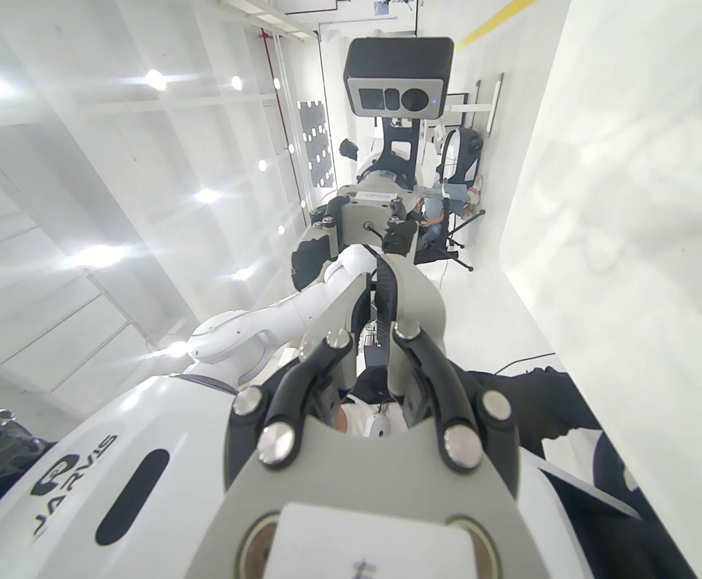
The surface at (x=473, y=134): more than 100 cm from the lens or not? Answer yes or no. yes
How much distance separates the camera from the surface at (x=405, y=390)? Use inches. roughly 3.5 in
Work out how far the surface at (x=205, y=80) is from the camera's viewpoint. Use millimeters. roughly 4120 mm
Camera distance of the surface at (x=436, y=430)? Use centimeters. roughly 6.1 cm
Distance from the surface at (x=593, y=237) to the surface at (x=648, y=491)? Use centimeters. roughly 24.5 cm
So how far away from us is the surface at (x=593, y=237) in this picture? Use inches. roughly 11.2 in
